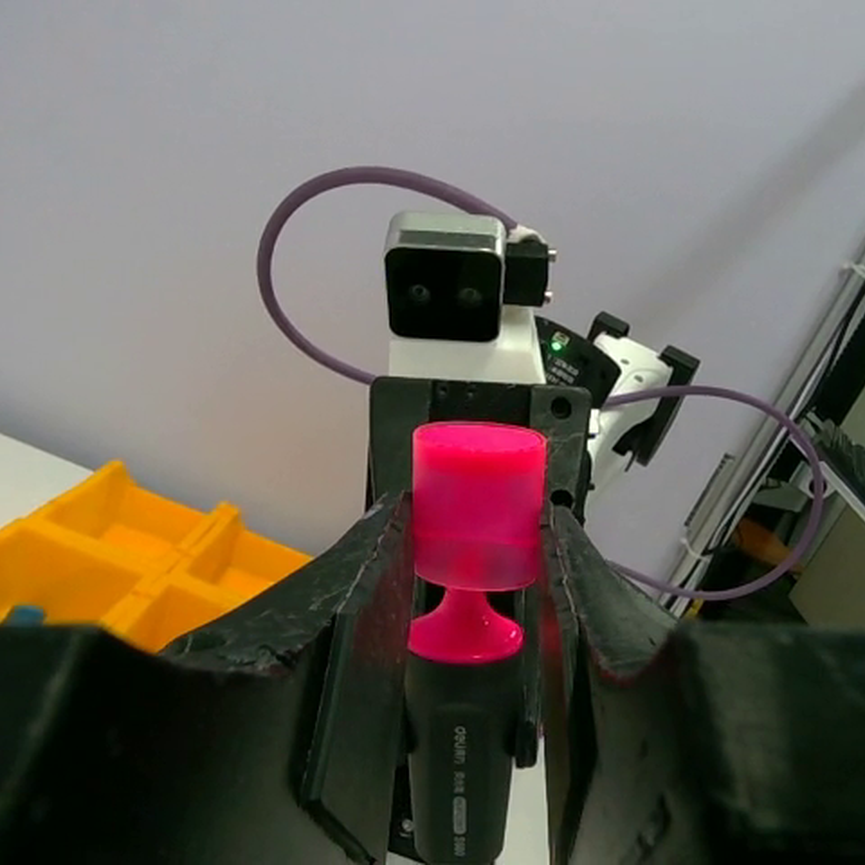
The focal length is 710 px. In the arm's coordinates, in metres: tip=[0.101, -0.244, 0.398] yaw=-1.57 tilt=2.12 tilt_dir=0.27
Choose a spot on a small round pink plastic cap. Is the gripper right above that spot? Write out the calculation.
Small round pink plastic cap: pixel (478, 473)
Spot straight below the gripper: (475, 518)
Offset right in the picture: about -0.005 m
Offset up in the picture: about -0.014 m (as if seen from straight overhead; perspective puts the point's pixel above the landing spot)
Picture right, in the arm's axes = (cos(yaw), sin(yaw)) = (cos(-1.57), sin(-1.57)) = (0.001, -1.000)
Picture up, in the arm's axes = (-sin(yaw), cos(yaw)) = (1.000, 0.001)
Move = offset right * picture right + offset up * picture up = -0.005 * (0.001, -1.000) + (-0.014) * (1.000, 0.001) = (-0.014, 0.005) m
Target = tip + move = (0.101, -0.244) + (-0.014, 0.005) = (0.087, -0.239) m
Distance to move = sqrt((-0.014)^2 + 0.005^2) = 0.015 m
Lined up (within 0.02 m)? 0.015 < 0.02, so yes
